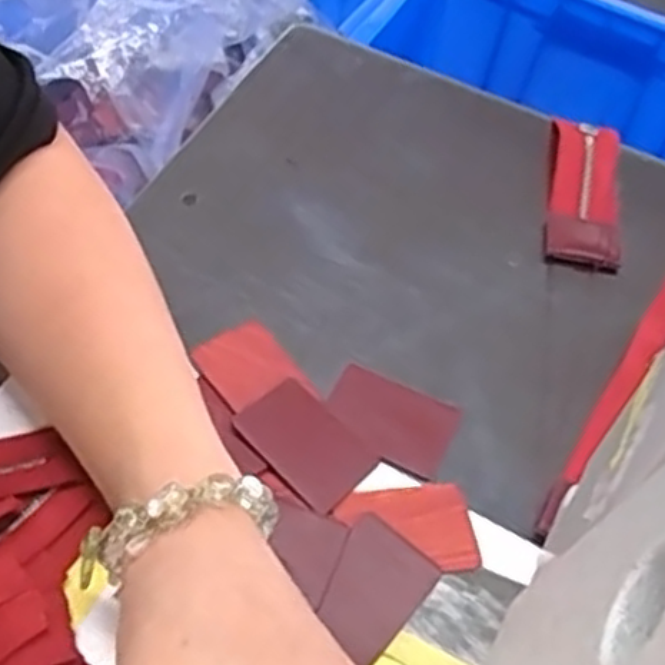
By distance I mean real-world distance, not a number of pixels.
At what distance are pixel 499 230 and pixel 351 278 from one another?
0.081 meters

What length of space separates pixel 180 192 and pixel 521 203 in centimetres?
16.8

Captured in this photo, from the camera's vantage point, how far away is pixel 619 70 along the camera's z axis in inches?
35.62

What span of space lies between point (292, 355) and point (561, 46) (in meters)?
0.645

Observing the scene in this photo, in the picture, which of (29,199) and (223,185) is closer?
(29,199)

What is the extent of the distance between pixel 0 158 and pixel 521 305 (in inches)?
9.24

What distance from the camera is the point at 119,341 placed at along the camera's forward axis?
316mm

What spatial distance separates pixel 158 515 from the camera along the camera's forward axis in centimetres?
28.2

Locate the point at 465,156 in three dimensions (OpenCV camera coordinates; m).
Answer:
(0.068, -0.091, 0.477)

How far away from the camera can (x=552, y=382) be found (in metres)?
0.406

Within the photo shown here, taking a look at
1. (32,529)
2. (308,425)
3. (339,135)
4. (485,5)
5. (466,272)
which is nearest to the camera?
(32,529)

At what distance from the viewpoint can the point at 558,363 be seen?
16.22 inches

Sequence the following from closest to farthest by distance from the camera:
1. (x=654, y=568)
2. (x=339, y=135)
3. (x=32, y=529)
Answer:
(x=654, y=568) < (x=32, y=529) < (x=339, y=135)

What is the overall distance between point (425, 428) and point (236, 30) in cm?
45.1

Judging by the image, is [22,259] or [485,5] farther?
[485,5]

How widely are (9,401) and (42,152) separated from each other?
0.102 metres

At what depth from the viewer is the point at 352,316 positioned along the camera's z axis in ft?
1.348

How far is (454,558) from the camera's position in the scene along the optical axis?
1.145 ft

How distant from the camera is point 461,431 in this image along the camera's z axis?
386 millimetres

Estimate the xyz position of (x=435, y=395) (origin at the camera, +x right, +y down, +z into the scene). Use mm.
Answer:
(43, 26, 396)

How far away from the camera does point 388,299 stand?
1.377ft

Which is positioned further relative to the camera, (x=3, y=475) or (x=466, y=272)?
(x=466, y=272)

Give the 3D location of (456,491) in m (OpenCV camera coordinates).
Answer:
(0.048, 0.061, 0.368)
